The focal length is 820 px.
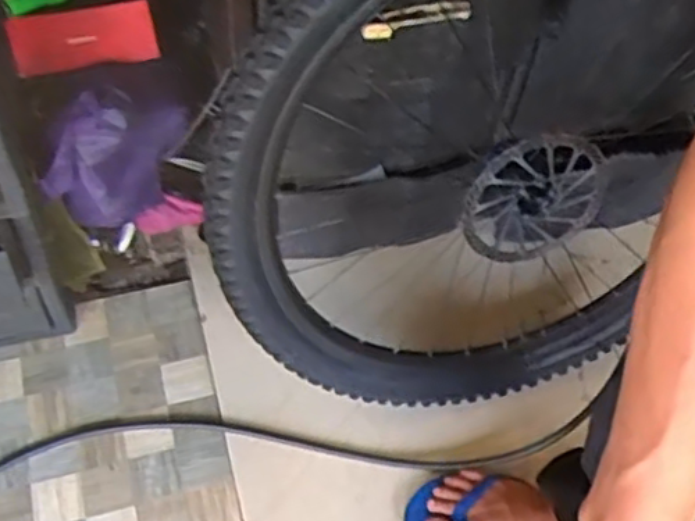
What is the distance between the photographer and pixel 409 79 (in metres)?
0.965

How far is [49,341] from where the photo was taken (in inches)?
48.19

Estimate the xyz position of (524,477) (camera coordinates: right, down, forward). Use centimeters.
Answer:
(23.5, 28.8, 109.8)

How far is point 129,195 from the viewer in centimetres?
115.2

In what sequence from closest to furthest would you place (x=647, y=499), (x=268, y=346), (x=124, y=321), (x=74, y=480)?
(x=647, y=499), (x=268, y=346), (x=74, y=480), (x=124, y=321)

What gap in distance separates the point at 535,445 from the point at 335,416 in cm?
27.9

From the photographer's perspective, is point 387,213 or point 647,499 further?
point 387,213

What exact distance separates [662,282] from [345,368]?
689 mm

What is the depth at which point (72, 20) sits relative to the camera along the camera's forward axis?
3.547 ft

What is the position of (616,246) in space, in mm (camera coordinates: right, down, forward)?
(428, -22, 1319)

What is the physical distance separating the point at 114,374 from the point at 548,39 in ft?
2.458

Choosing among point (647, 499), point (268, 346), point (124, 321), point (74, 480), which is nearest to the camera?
point (647, 499)

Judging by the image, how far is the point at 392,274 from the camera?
1.052 metres

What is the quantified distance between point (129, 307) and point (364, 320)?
1.268 feet

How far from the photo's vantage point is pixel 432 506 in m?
1.084

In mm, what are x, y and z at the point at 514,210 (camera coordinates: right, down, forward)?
(192, -57, 944)

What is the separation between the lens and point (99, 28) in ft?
3.598

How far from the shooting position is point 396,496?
111.8cm

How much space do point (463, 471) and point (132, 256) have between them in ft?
2.086

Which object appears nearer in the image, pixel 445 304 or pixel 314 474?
pixel 314 474

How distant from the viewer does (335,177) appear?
113.2cm

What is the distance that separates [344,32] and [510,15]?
23.5 cm
